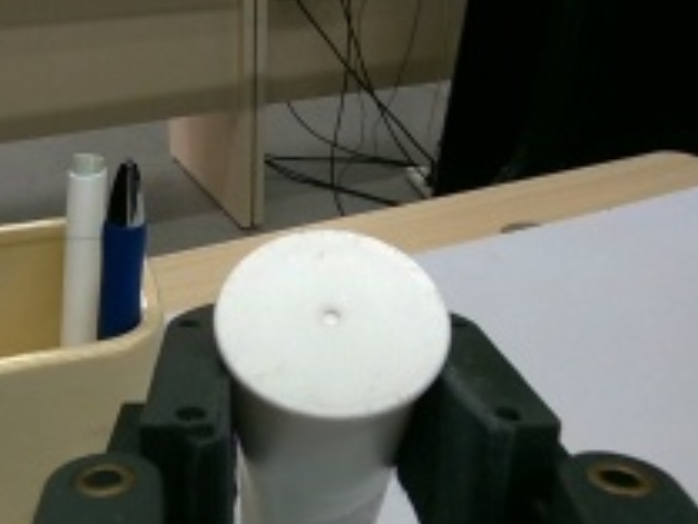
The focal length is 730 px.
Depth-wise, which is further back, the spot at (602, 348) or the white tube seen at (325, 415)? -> spot at (602, 348)
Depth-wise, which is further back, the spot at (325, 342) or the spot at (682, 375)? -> spot at (682, 375)
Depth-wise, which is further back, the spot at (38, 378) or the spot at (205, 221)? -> spot at (205, 221)
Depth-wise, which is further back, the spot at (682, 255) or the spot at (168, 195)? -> spot at (168, 195)
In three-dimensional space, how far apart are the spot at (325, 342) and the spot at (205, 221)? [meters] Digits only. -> 1.877
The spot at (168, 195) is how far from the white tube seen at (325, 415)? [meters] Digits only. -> 2.053
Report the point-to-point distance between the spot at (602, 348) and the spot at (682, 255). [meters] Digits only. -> 0.131
